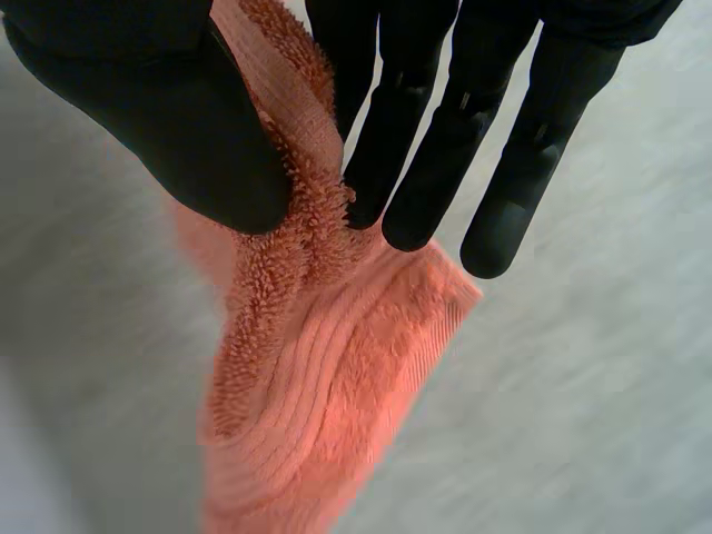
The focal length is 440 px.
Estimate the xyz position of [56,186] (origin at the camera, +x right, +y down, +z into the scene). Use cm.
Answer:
(-37.3, -9.7, 54.7)

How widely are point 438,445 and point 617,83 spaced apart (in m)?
0.56

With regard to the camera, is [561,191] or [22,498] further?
[561,191]

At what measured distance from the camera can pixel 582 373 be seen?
549mm

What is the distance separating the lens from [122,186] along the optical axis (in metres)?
0.55

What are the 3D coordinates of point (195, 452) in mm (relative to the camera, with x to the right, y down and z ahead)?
(-175, 211, 487)

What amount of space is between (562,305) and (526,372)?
99mm

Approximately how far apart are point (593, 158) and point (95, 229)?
2.173 ft

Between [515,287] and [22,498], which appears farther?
[515,287]

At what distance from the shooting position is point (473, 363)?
1.776ft

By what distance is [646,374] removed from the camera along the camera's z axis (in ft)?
1.82

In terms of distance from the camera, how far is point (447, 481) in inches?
20.32

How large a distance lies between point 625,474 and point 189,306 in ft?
1.86

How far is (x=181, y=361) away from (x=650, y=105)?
721 mm

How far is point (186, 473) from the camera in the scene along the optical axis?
482 millimetres

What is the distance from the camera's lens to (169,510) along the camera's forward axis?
47.5cm

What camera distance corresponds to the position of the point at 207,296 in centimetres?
52.0

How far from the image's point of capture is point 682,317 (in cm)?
57.1

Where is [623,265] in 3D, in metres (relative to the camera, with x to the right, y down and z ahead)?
(0.361, 0.003, 0.579)

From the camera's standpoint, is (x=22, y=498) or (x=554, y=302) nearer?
(x=22, y=498)

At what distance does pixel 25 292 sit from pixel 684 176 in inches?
34.40
